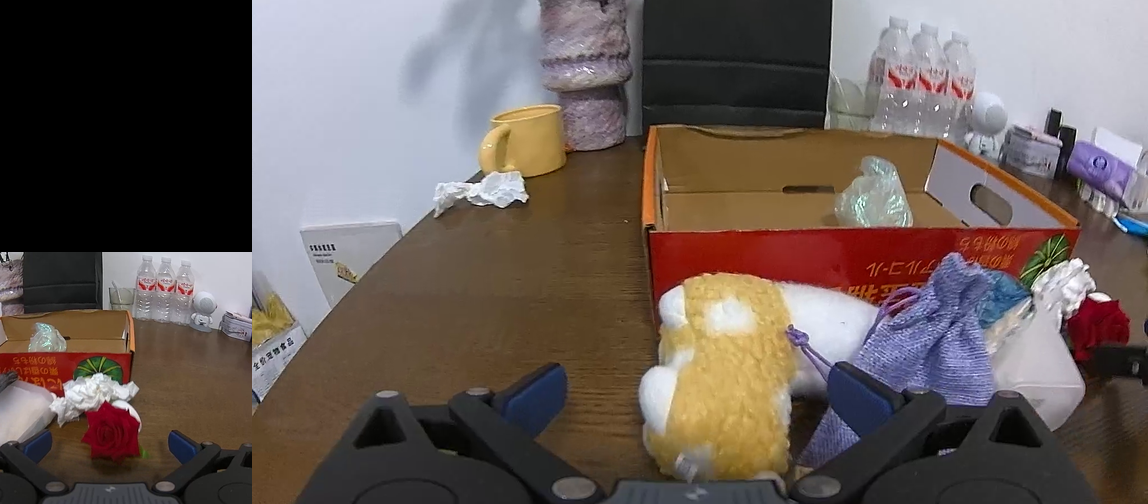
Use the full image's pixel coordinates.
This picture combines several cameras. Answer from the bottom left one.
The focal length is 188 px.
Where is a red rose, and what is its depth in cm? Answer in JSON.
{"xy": [112, 434], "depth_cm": 16.0}
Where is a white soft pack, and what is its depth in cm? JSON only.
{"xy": [10, 415], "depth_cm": 16.7}
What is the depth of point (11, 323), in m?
0.412
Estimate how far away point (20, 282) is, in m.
0.524
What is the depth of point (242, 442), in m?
0.183
